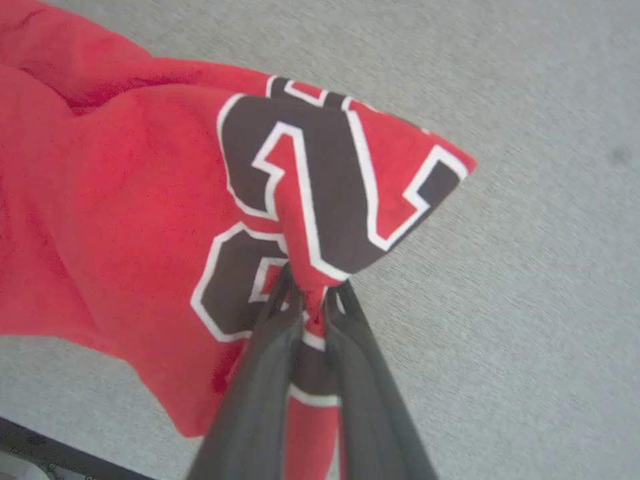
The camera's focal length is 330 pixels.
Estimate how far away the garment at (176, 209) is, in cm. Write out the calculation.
Actual span ≈ 12.7 cm
Opposite edges: (129, 363), (222, 64)
Span in the image = √((222 − 129)² + (363 − 64)²) = 313 px
Depth = focal length × actual span / span in the image = 330 × 12.7 / 313 = 13.4 cm
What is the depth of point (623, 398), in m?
0.233
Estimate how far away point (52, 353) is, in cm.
17.8
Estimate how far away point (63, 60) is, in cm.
13.8
